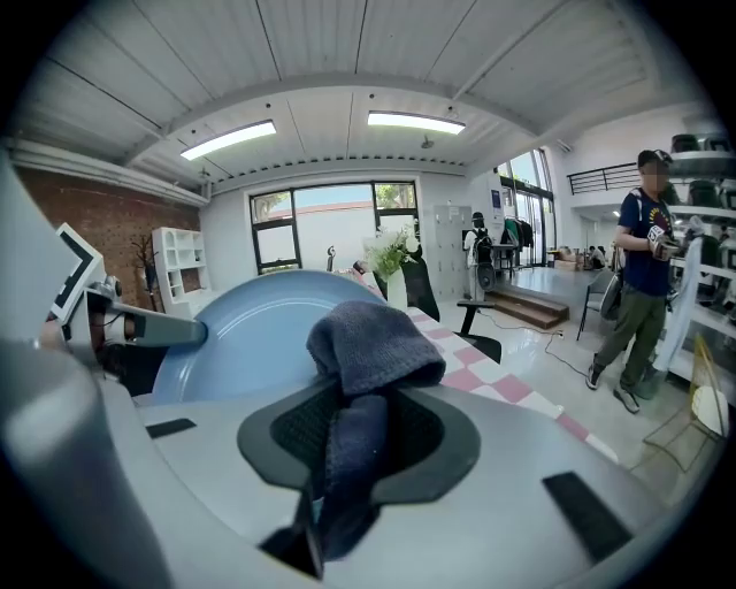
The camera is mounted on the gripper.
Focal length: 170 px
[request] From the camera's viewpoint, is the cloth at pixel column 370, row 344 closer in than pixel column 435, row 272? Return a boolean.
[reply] true
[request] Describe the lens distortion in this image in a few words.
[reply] Strong fisheye distortion with dark corners.
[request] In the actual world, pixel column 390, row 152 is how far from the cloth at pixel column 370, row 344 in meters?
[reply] Best guess: 3.72 meters.
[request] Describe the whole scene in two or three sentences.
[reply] A gripper holds a dark cloth in front of a large blue plate, beside a table with a pink and white checked covering and a vase of white flowers. Behind it is a bright room with a white ceiling, a brick wall, windows and shelves. A person in a cap and dark T-shirt stands on the right, and another with a backpack is further back.
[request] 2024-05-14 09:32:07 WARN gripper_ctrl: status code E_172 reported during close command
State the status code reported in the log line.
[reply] The reported status code is E_172.
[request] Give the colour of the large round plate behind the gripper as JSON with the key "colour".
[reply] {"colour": "blue"}
